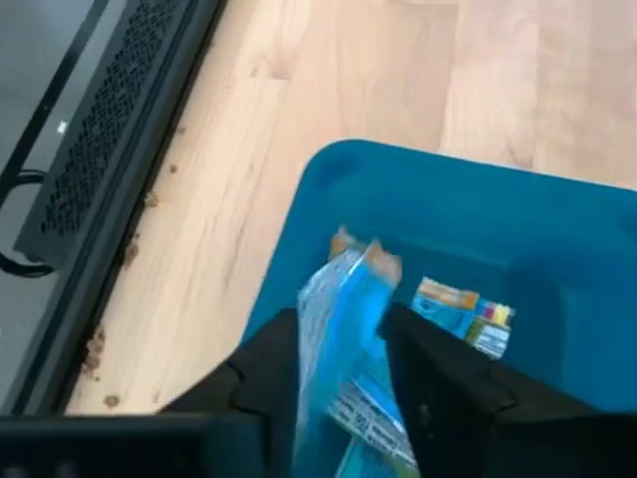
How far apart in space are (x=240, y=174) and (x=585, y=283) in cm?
17.1

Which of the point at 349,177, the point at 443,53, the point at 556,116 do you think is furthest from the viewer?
the point at 443,53

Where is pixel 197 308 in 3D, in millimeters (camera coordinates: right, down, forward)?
(-60, 35, 210)

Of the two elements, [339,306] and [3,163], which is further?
[3,163]

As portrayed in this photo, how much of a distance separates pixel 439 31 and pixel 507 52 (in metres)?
0.04

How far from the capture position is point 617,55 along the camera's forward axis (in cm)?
23.2

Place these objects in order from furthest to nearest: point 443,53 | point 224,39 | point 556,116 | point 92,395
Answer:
point 224,39
point 443,53
point 556,116
point 92,395

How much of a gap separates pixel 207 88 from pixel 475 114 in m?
0.16

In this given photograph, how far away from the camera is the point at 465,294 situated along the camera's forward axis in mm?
183

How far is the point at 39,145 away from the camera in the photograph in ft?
4.49

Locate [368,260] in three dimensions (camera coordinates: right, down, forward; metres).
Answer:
(0.019, 0.008, 0.165)

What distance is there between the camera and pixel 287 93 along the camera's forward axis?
25.3 centimetres

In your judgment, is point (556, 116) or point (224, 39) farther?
point (224, 39)

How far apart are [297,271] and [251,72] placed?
15.7 centimetres

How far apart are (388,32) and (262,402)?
253 millimetres

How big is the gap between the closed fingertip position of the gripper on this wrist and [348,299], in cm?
4.7

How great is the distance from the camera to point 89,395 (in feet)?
0.66

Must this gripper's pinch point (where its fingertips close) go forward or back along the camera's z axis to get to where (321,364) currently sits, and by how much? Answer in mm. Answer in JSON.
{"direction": "forward", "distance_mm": 43}

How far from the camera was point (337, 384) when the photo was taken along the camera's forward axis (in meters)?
0.16

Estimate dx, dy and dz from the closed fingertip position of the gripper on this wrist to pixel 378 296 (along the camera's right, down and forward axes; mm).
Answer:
(17, 1, 52)

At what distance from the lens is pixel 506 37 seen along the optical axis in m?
0.25

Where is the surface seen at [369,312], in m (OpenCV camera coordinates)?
(0.019, 0.027, 0.159)

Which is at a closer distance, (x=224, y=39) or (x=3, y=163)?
(x=224, y=39)

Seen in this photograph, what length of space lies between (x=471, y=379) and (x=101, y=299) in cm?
20.0

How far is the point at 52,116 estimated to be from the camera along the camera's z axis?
1406mm

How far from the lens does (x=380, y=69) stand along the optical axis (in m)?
0.25

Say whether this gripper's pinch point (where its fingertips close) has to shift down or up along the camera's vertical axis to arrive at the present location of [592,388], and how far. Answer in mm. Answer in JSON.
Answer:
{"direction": "down", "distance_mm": 36}
